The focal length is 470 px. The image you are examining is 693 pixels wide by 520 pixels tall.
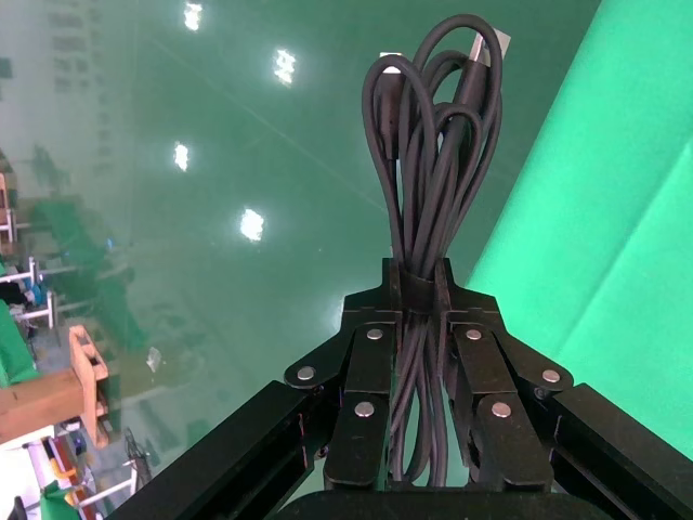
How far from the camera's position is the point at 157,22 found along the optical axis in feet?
2.92

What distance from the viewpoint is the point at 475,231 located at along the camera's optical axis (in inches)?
19.22

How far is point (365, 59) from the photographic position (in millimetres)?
552

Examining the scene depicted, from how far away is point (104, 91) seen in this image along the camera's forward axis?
113.5 cm

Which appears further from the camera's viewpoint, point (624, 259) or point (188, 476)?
point (624, 259)

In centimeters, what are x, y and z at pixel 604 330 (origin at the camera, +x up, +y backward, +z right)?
(-6.5, -40.8, 23.6)

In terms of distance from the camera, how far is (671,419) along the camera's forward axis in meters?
0.38

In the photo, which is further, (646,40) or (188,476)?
(646,40)

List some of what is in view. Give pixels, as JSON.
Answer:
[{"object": "data cable", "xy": [433, 140]}]

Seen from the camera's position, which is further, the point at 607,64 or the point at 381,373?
the point at 607,64

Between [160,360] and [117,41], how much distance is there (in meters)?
0.74

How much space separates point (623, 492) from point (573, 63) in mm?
395

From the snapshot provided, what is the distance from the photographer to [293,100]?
65.9cm

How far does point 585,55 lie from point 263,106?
46.9 centimetres

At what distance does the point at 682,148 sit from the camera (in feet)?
1.11

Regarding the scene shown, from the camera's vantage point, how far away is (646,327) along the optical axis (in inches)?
15.00

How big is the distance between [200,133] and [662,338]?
771mm

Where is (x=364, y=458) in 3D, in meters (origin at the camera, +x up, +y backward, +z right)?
(-0.035, -0.083, 0.003)
